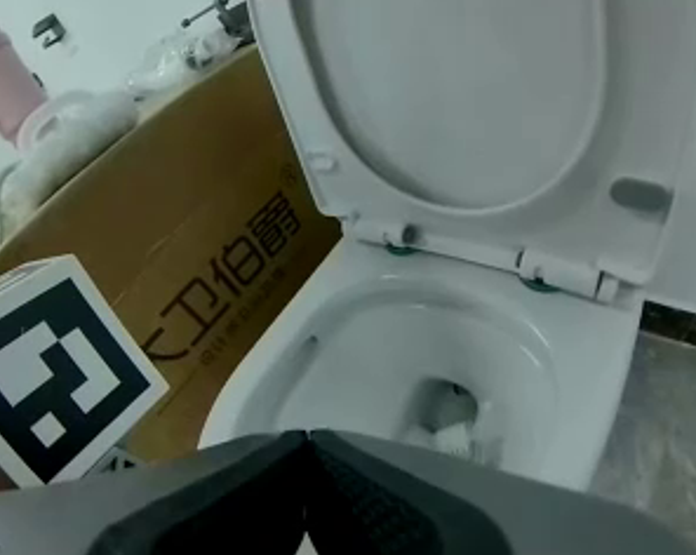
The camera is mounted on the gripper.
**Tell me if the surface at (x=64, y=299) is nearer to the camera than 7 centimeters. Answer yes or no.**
no

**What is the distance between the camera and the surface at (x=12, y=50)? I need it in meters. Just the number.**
0.310

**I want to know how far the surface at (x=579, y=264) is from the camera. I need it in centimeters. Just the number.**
28.4

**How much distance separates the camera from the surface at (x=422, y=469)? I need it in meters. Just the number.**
0.083

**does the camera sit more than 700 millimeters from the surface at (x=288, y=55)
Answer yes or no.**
no

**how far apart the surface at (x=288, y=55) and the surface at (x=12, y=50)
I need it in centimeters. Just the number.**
42.0

